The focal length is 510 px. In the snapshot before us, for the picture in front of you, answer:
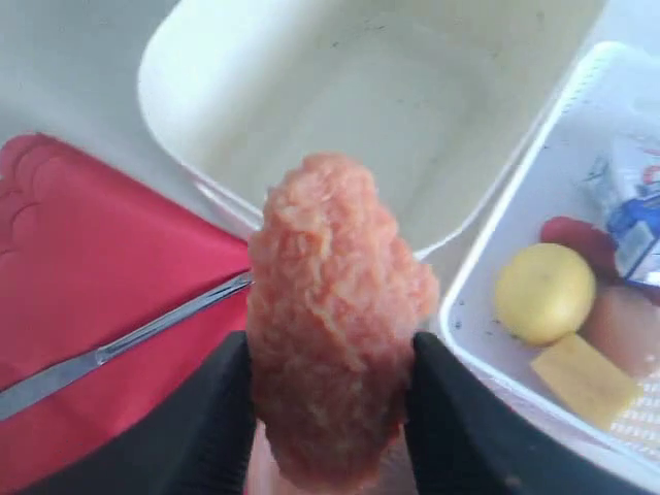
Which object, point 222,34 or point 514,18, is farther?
point 514,18

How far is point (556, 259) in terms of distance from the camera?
304mm

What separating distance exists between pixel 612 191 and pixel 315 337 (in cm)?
29.4

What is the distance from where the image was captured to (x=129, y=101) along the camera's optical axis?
40.1cm

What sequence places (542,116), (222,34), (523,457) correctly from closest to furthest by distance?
(523,457) → (542,116) → (222,34)

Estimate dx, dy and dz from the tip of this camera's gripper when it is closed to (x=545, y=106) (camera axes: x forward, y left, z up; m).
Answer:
(0.126, -0.103, 0.091)

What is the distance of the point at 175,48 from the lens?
25.5 cm

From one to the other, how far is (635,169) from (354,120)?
0.191 meters

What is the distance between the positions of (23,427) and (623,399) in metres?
0.354

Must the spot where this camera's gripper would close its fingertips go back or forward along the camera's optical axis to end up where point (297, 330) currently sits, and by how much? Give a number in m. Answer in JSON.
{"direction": "back", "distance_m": 0.020}

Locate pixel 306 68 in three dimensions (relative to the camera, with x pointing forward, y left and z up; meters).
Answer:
(0.400, 0.017, 0.124)

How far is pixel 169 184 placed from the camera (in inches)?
14.77

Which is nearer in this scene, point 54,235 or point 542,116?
point 542,116

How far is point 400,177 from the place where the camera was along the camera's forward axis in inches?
14.80

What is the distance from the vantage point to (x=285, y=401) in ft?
0.338

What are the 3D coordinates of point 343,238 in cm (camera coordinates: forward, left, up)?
(10.1, -0.3, -0.2)

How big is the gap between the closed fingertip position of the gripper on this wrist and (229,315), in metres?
0.235

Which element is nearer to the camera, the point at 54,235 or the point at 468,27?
the point at 54,235

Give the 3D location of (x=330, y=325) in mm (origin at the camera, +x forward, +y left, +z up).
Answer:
(99, -1, -19)

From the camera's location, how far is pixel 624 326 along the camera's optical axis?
0.310 metres

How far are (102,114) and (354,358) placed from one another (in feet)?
1.200

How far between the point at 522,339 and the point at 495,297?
0.096 ft

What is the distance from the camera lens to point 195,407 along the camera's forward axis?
82mm

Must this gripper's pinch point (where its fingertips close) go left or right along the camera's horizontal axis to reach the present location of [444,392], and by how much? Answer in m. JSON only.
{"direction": "right", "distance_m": 0.019}

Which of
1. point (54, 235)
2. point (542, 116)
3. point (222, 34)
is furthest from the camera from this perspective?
point (54, 235)

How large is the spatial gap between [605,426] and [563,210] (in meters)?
0.156

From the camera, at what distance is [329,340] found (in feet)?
0.324
